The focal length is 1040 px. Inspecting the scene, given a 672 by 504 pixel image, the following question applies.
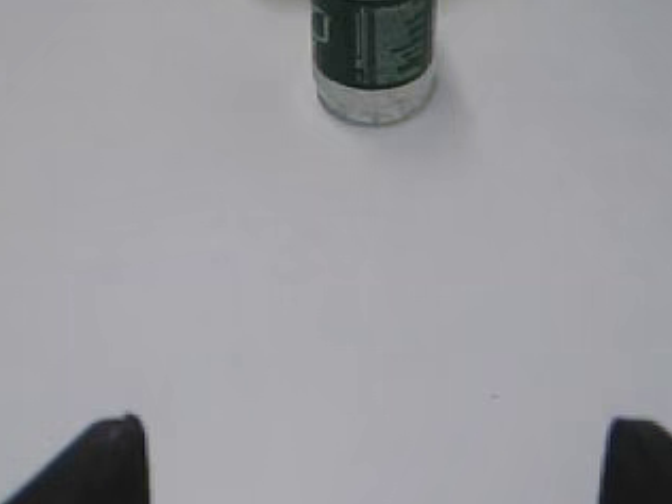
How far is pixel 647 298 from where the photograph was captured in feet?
1.42

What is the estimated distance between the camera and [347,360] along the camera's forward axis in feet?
1.37

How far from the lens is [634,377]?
0.41m

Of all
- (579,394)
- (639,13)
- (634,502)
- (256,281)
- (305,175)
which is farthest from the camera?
(639,13)

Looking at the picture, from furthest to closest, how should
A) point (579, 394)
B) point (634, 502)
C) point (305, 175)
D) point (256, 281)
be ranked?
point (305, 175) → point (256, 281) → point (579, 394) → point (634, 502)

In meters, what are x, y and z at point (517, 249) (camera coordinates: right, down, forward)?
(0.078, -0.001, 0.449)

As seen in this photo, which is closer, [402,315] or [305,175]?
[402,315]

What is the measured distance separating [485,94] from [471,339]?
145 mm

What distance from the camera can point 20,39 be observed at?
547mm

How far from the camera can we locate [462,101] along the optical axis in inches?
20.05

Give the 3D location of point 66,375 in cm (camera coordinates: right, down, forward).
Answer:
(-10.6, 4.8, 41.6)

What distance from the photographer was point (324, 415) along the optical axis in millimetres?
401

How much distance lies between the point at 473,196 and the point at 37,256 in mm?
193

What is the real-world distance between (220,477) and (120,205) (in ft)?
0.47

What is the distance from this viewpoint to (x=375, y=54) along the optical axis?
0.46 m

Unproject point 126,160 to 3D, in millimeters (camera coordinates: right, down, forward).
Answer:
(-98, -43, 490)

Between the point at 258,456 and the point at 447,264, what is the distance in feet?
0.38

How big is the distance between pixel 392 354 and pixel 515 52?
0.20m

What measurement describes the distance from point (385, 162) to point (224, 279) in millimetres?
97

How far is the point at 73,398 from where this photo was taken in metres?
0.41

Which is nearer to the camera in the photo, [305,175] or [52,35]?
[305,175]

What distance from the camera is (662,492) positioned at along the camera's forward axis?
98mm

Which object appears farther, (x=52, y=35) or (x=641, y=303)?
(x=52, y=35)
